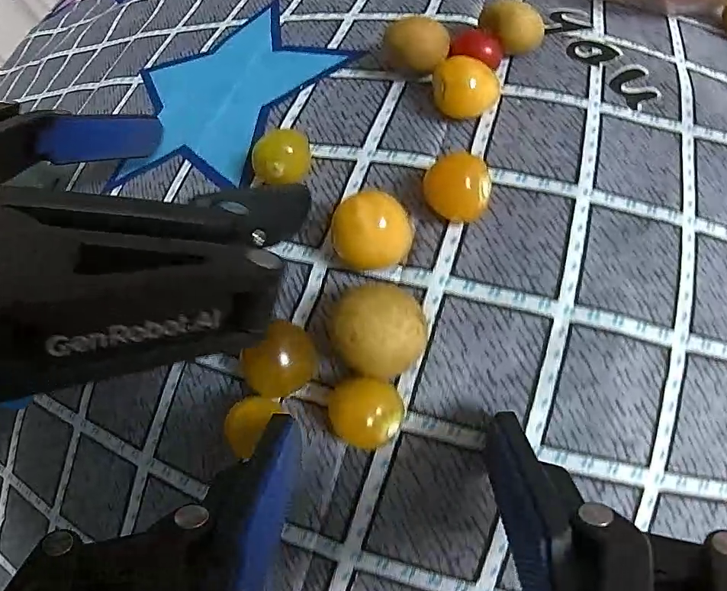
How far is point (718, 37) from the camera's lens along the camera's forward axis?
0.154m

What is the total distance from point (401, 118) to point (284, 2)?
12.3 cm

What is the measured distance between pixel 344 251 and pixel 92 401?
4.51 inches

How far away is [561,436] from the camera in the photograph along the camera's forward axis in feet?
0.386

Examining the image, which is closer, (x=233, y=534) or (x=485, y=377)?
(x=233, y=534)

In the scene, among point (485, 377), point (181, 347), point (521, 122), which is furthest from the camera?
point (521, 122)

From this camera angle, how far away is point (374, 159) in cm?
16.4

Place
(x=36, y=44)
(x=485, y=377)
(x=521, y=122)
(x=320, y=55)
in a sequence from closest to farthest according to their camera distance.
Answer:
(x=485, y=377)
(x=521, y=122)
(x=320, y=55)
(x=36, y=44)

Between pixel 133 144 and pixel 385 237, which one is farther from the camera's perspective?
pixel 133 144

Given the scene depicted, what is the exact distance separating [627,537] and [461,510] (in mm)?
64

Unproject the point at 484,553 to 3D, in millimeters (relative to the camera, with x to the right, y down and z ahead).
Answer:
(32, 70, 111)

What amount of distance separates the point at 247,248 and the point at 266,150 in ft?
0.243

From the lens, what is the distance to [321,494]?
5.02 inches

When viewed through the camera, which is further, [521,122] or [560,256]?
[521,122]

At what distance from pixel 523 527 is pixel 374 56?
0.185 metres

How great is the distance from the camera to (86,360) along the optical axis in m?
0.074

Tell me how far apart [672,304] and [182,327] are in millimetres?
135

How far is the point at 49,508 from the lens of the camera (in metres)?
0.146

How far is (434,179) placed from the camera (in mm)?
140

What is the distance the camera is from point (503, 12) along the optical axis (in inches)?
6.03

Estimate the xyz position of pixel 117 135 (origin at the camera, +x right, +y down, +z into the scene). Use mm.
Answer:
(-100, -65, 164)

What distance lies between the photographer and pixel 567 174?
0.145m

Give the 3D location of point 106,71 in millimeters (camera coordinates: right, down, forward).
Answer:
(-166, -143, 243)
